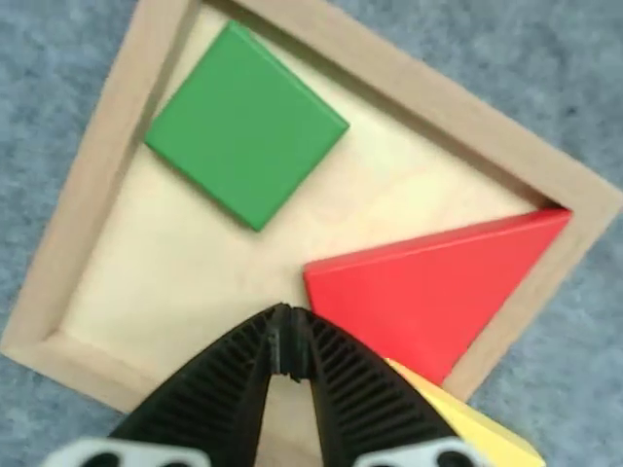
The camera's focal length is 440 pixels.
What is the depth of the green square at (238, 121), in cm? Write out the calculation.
Actual span ~ 3.4 cm
Opposite edges: (186, 79), (305, 175)
Span in the image = sqrt((305 - 186)**2 + (175 - 79)**2) = 153 px
Distance = focal length * actual span / span in the image = 440 * 3.4 / 153 = 9.8 cm
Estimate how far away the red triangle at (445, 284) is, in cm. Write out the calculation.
Actual span ~ 3.4 cm
Opposite edges: (434, 235), (462, 354)
Span in the image = sqrt((462 - 434)**2 + (354 - 235)**2) = 122 px
Distance = focal length * actual span / span in the image = 440 * 3.4 / 122 = 12.3 cm
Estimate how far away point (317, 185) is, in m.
0.11
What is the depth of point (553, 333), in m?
0.12
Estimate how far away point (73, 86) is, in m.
0.11
